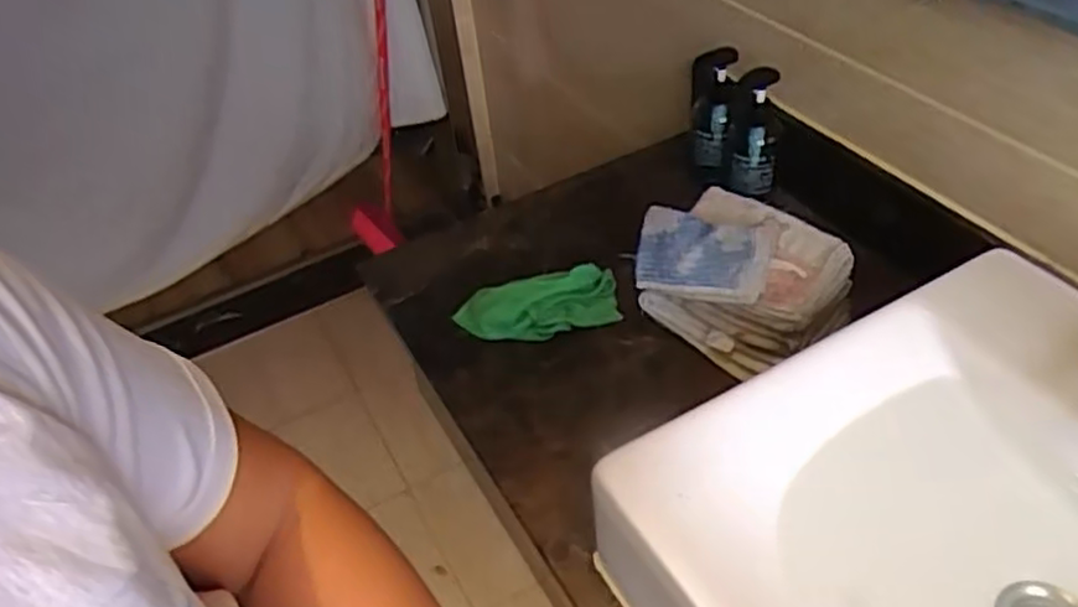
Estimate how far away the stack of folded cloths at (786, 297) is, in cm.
81.0
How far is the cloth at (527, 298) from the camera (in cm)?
85.7
